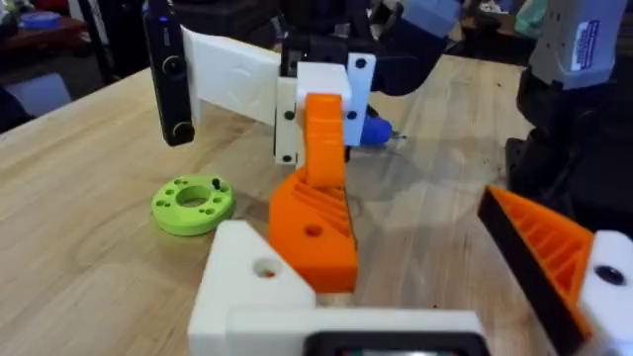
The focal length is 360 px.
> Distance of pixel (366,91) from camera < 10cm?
No
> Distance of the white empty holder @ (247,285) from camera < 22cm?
Yes
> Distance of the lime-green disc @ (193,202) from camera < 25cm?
No
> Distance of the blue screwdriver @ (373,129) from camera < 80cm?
Yes
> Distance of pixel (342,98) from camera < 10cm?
No
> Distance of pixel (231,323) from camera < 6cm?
No
